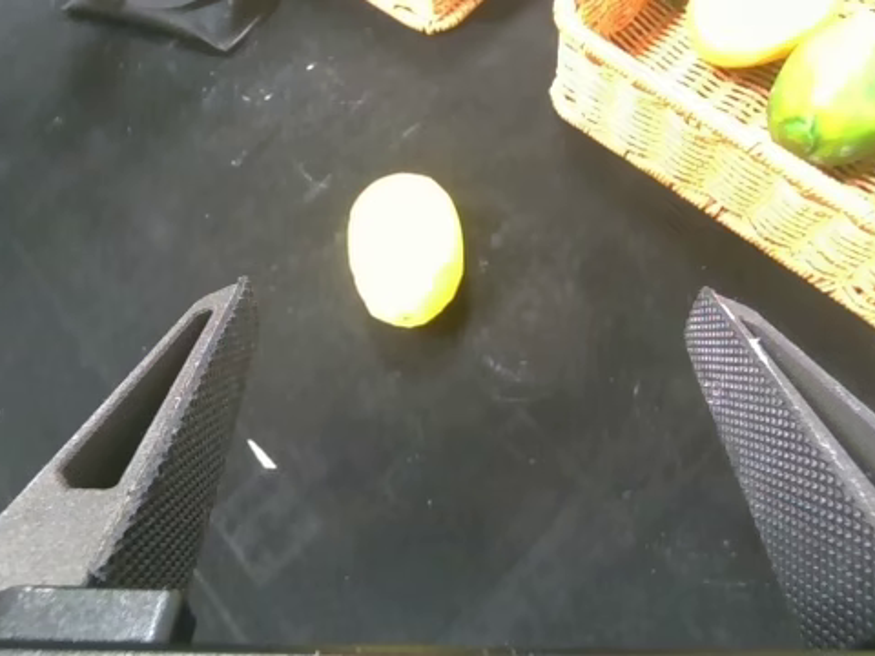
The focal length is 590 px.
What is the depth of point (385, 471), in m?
0.31
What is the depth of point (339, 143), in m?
0.38
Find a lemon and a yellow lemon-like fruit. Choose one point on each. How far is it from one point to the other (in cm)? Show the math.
Lemon: pixel (746, 30), depth ≈ 31.7 cm
Yellow lemon-like fruit: pixel (405, 239), depth ≈ 30.1 cm
Offset across the image ≈ 21.7 cm
Depth offset = 31.7 − 30.1 = 1.6 cm
Distance = √(offset across the image² + depth offset²) = √(21.7² + 1.6²) = 21.8 cm
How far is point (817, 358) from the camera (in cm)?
29.2
